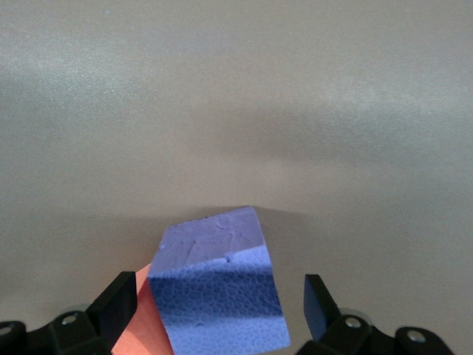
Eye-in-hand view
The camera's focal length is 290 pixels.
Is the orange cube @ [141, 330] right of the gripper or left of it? Left
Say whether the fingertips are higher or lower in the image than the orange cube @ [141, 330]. Higher
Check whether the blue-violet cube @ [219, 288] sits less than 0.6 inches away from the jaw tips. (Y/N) N
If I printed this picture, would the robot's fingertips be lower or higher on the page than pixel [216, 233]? Lower
